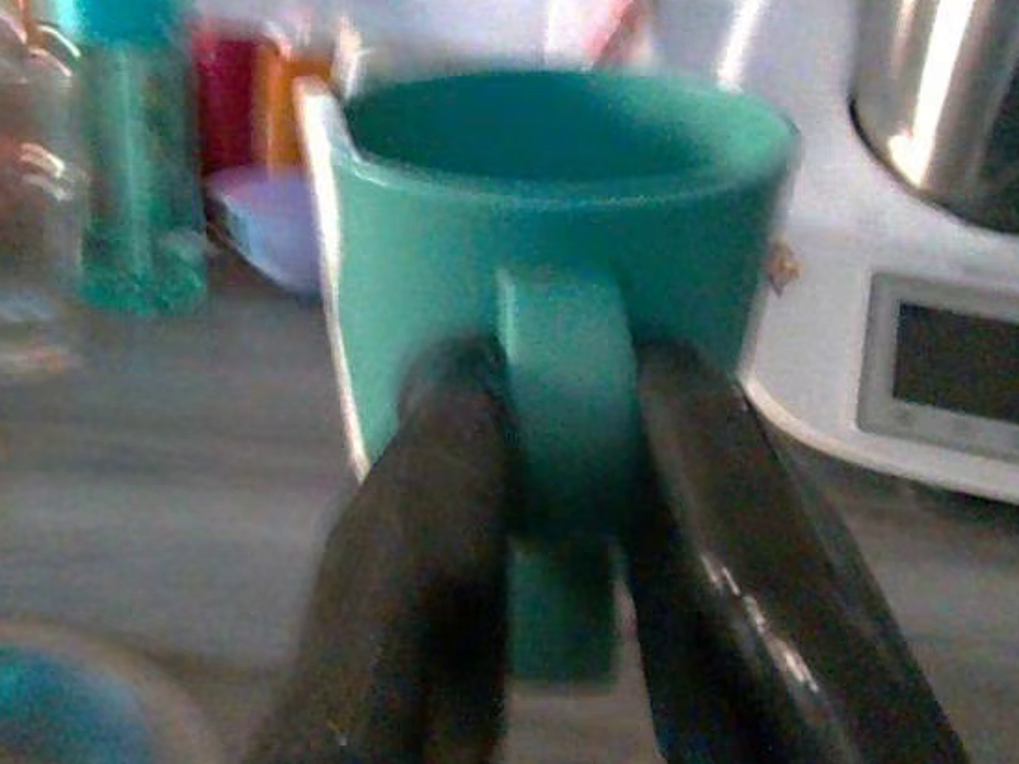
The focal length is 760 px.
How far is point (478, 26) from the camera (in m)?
0.646
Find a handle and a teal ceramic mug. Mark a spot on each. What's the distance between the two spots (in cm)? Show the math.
Handle: pixel (560, 316), depth: about 8.0 cm
Teal ceramic mug: pixel (573, 214), depth: about 8.4 cm
Offset in the image plane: about 1.2 cm
Depth offset = 8.4 - 8.0 = 0.4 cm
Straight-line distance = sqrt(offset in the image plane^2 + depth offset^2) = sqrt(1.2^2 + 0.4^2) = 1.3 cm
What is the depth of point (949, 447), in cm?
33.6
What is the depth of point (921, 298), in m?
0.366
